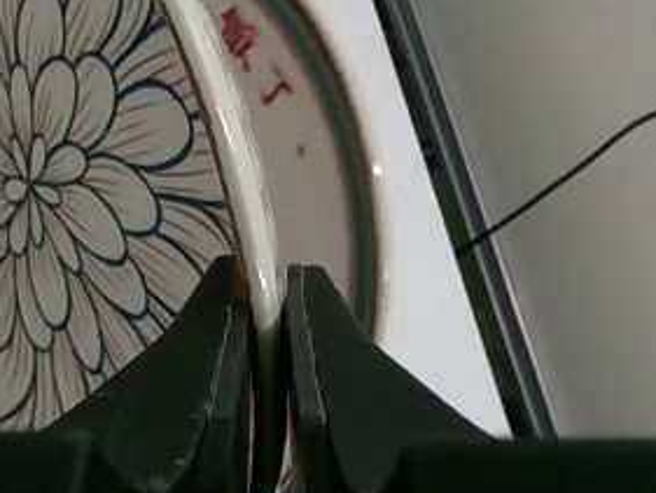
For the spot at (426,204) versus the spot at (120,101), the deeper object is the spot at (426,204).
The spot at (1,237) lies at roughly 21.5 centimeters from the camera.
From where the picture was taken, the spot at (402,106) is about 71.1 centimeters away.
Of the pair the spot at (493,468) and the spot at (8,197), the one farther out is the spot at (8,197).
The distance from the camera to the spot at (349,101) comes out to 21.7 centimeters.
